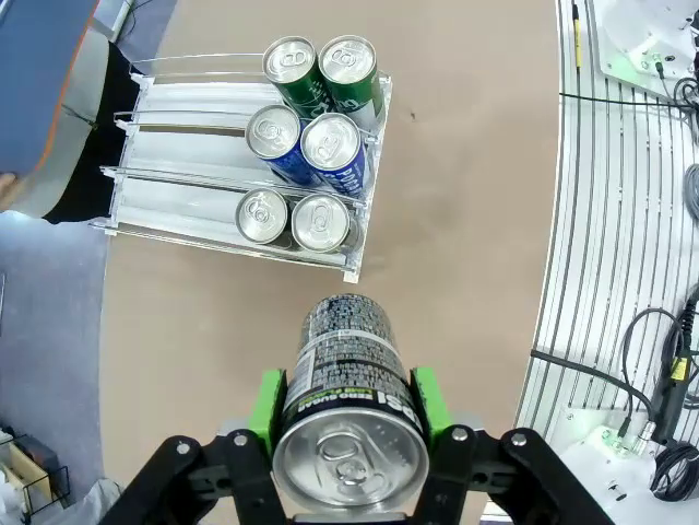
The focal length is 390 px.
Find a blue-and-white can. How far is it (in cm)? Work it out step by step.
Location: (331, 141)
Endpoints: (318, 175), (359, 134)
Size in the image = sqrt((359 - 318)^2 + (175 - 134)^2) = 58 px
Real size: about 4.9 cm
Distance from the camera = focal length * real size / size in the image = 390 * 4.9 / 58 = 32.9 cm
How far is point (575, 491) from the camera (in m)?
0.07
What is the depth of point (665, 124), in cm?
52.8
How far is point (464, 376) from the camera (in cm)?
44.4
